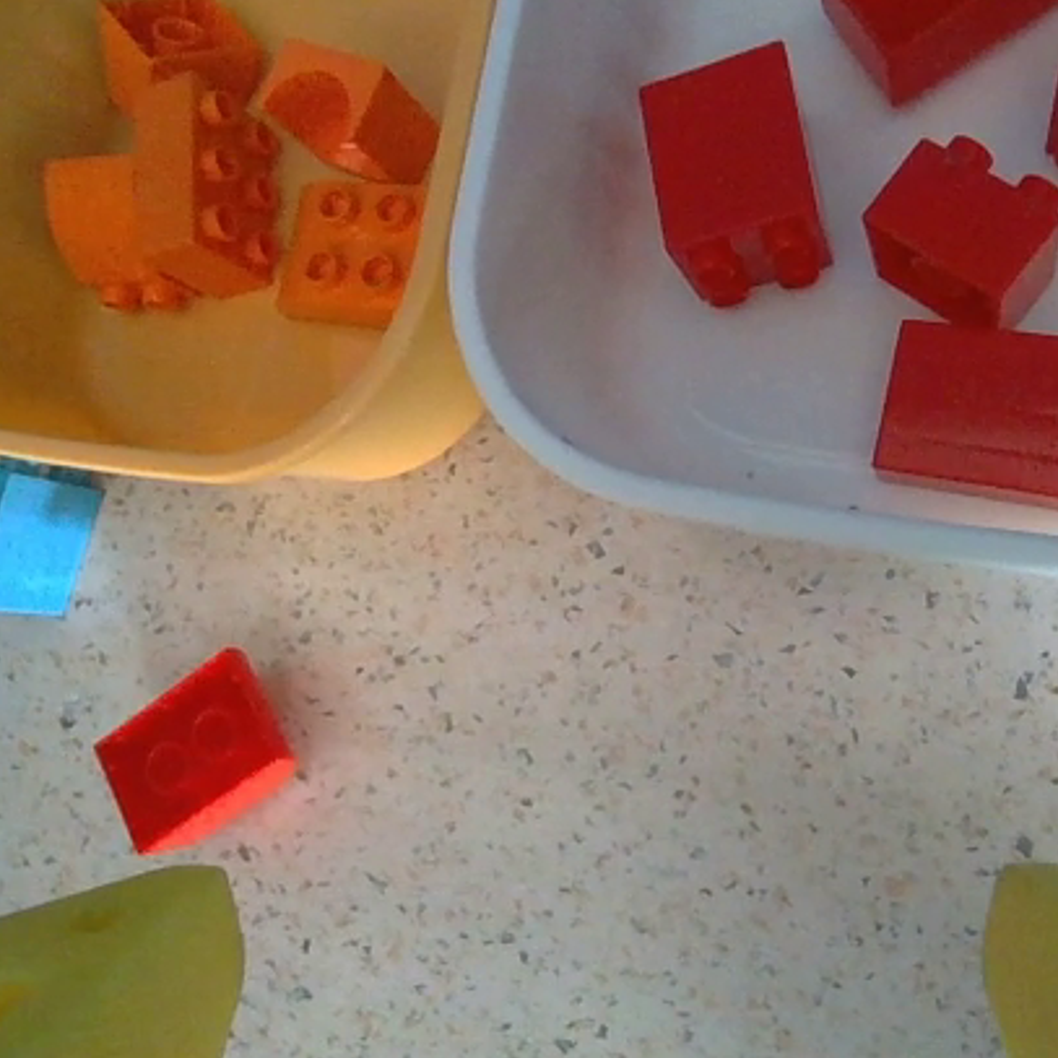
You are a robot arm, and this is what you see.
Query: Would a block dropped immediately to the image-right of the orange brick near x=334, y=100 crowd the space between the orange brick near x=334, y=100 and the red lego near x=726, y=126?
Result: yes
Query: In a swap of the red lego near x=726, y=126 and the orange brick near x=334, y=100, is the red lego near x=726, y=126's trip across the image toward the left or right?
Result: left
